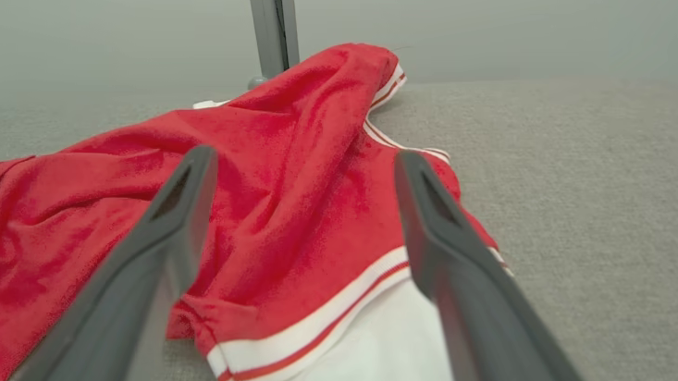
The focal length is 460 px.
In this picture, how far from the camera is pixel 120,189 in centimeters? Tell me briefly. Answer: Maybe 24.3 centimeters.
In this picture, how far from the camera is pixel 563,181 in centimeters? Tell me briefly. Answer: Maybe 28.5 centimeters.
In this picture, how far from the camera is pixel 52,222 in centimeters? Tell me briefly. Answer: Maybe 22.6 centimeters.
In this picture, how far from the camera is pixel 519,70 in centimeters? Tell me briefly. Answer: Maybe 67.1 centimeters.
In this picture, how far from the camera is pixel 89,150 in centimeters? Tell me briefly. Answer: Maybe 26.8 centimeters.
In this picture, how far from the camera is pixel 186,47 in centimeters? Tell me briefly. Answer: Maybe 66.8 centimeters.
